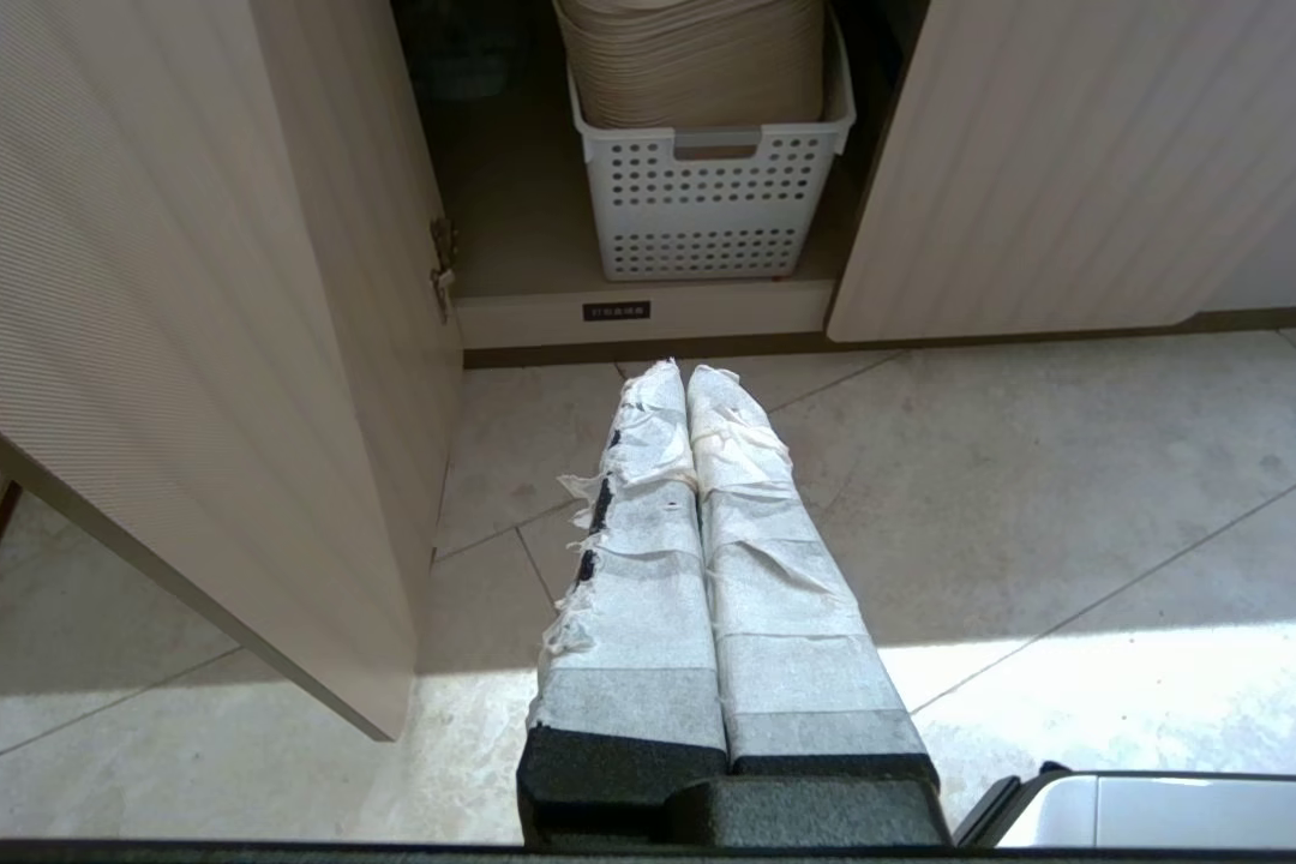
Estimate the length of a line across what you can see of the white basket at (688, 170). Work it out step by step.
True size ≈ 24.6 cm
Endpoints: (591, 190), (845, 140)
Size in the image = √((845 - 591)² + (190 - 140)²) = 259 px
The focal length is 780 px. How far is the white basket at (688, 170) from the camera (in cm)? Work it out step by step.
Depth = focal length · true size / size in the image = 780 · 24.6 / 259 = 74.1 cm
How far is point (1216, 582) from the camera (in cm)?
75.9
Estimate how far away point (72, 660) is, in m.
0.738
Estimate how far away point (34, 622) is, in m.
0.758
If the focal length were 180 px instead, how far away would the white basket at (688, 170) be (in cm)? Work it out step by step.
Depth = focal length · true size / size in the image = 180 · 24.6 / 259 = 17.1 cm
